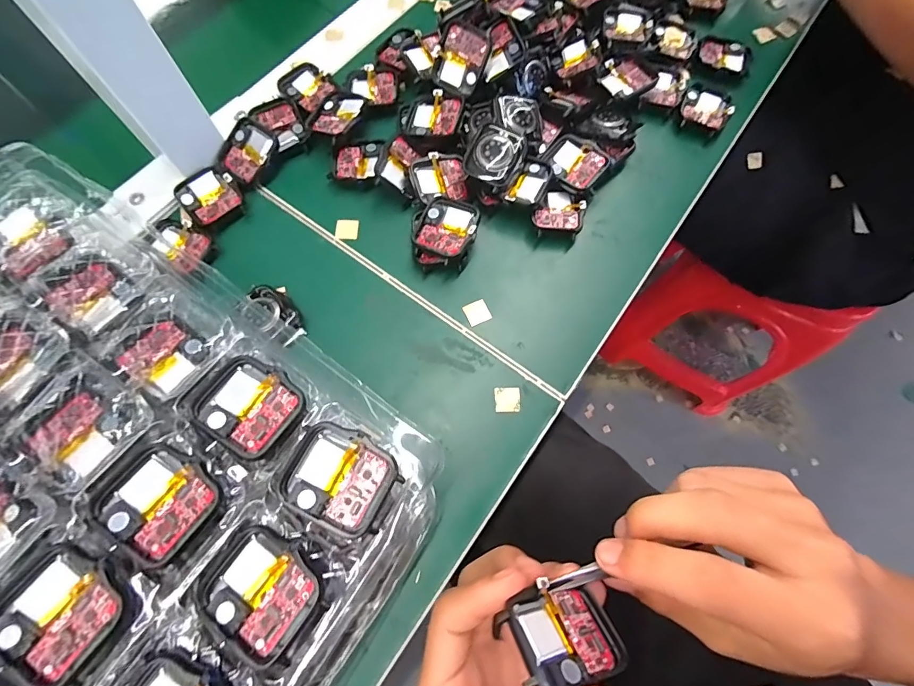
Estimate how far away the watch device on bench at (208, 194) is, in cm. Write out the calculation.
Endpoints: (184, 214), (235, 182)
True size ~ 4.3 cm
Apparent size = sqrt((235 - 184)**2 + (214 - 182)**2) = 60 px
Focal length ~ 410 px
Distance = focal length * true size / apparent size = 410 * 4.3 / 60 = 29.4 cm
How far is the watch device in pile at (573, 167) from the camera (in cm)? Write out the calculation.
Endpoints: (554, 142), (598, 181)
True size ~ 4.2 cm
Apparent size = sqrt((598 - 554)**2 + (181 - 142)**2) = 59 px
Distance = focal length * true size / apparent size = 410 * 4.2 / 59 = 29.2 cm
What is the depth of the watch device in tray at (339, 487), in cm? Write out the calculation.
Endpoints: (295, 455), (384, 501)
True size ~ 4.3 cm
Apparent size = sqrt((384 - 295)**2 + (501 - 455)**2) = 100 px
Distance = focal length * true size / apparent size = 410 * 4.3 / 100 = 17.6 cm
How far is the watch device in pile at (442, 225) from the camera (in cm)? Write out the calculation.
Endpoints: (412, 231), (477, 231)
True size ~ 4.3 cm
Apparent size = 477 - 412 = 65 px
Distance = focal length * true size / apparent size = 410 * 4.3 / 65 = 27.1 cm
